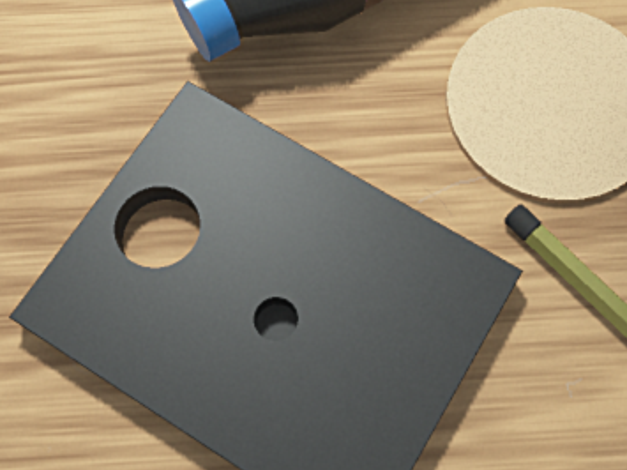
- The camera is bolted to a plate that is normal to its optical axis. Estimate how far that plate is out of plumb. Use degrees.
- 71°.
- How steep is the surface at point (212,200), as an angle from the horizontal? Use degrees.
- 0°.
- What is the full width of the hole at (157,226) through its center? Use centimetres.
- 3 centimeters.
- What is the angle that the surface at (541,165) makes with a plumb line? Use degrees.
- 90°.
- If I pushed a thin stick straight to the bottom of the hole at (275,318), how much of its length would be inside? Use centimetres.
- 1 centimeter.
